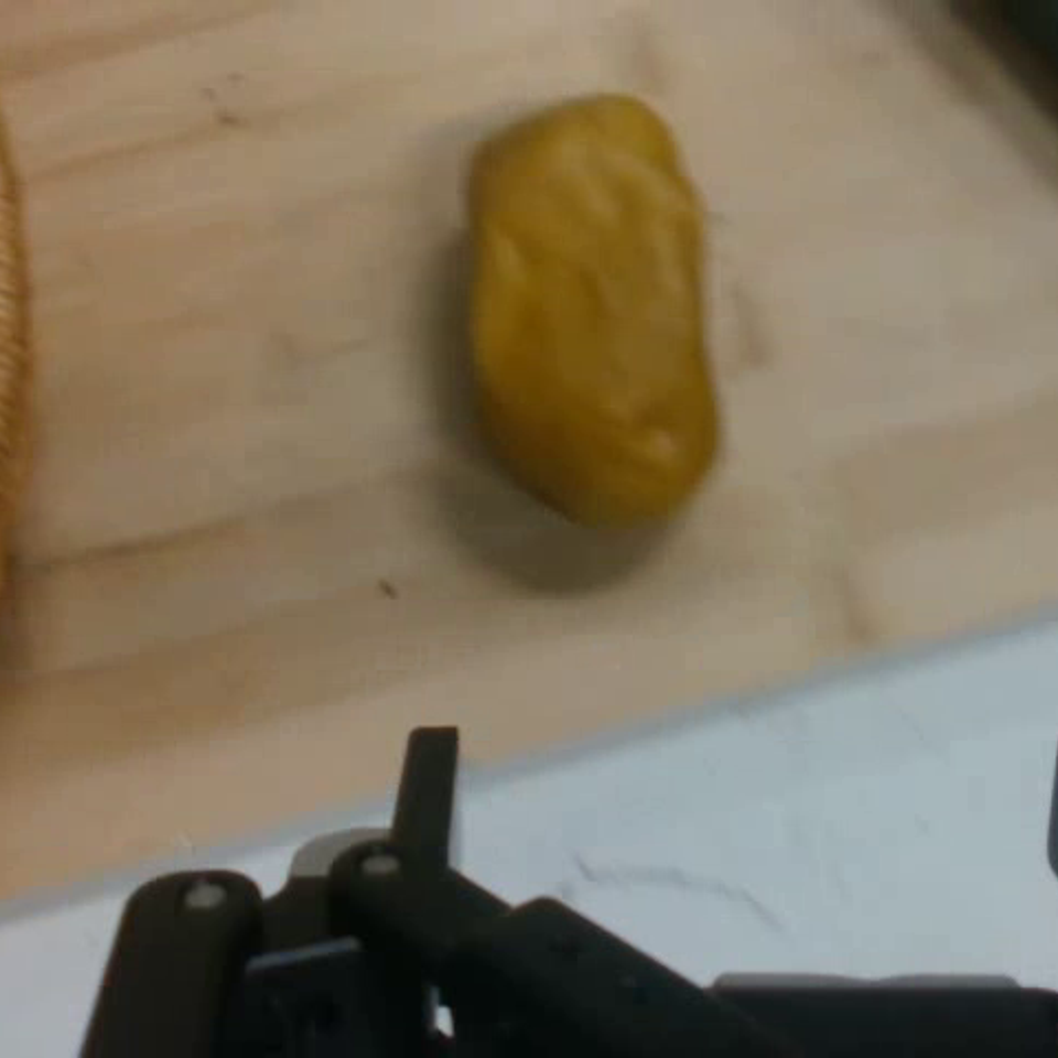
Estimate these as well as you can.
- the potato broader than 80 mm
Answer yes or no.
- No
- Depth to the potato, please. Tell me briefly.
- Looks like 277 mm.
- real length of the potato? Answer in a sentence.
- I'd guess 94 mm.
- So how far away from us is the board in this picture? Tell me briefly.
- About 310 mm from the camera.
